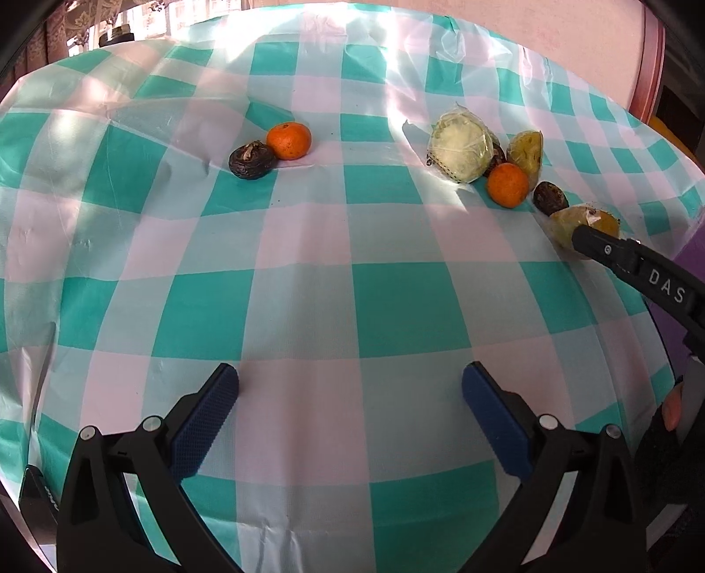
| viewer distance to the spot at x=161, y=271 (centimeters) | 14.8 |
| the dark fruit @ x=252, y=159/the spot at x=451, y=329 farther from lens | dark fruit @ x=252, y=159 |
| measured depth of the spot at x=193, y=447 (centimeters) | 6.4 |
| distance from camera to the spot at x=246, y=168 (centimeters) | 19.3 |
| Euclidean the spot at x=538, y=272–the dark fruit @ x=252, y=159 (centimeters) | 23.3 |
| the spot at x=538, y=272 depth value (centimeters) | 15.5 |
